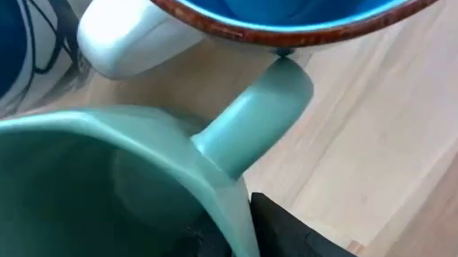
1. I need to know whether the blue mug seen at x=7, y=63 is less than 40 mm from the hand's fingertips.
no
